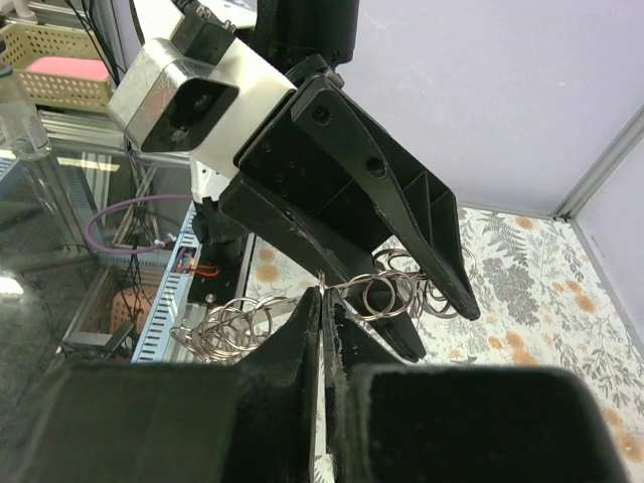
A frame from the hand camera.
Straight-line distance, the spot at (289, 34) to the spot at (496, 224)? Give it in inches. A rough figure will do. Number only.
30
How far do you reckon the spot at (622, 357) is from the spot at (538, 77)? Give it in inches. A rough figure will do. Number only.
21
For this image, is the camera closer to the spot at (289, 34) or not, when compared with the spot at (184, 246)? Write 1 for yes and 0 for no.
1
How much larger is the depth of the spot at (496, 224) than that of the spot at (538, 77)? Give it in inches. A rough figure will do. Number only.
5
